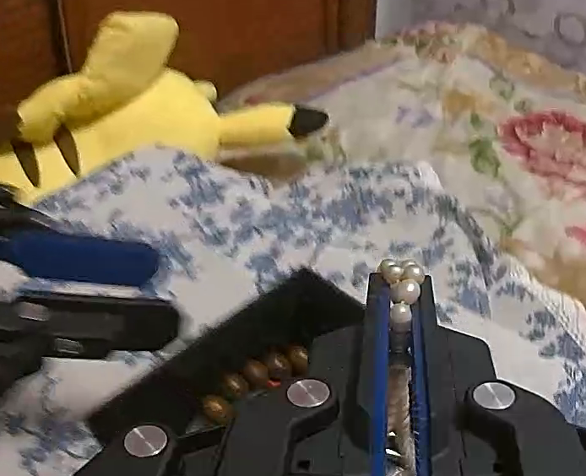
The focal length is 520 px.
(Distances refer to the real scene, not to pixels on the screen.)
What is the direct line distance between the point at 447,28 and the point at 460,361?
~134 cm
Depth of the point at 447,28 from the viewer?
Depth: 125 cm.
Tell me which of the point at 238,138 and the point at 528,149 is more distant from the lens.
The point at 528,149 is the farther one.
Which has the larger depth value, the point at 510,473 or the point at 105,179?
Farther: the point at 105,179
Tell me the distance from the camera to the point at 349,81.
Maybe 105 cm.
